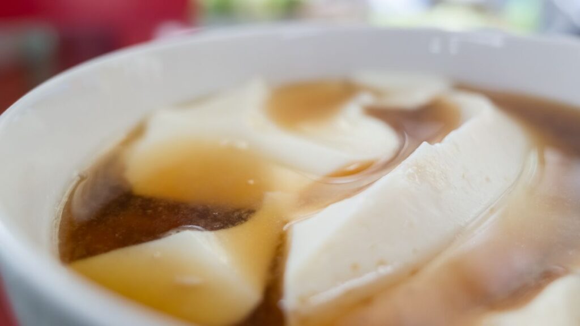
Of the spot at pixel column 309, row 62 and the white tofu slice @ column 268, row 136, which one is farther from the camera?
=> the spot at pixel column 309, row 62
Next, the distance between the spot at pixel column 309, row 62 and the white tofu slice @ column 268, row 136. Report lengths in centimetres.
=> 4.2 centimetres
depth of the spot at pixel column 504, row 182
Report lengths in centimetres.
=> 14.0 centimetres
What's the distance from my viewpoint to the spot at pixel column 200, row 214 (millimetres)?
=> 134 millimetres
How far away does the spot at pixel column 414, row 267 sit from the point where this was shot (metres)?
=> 0.121 metres
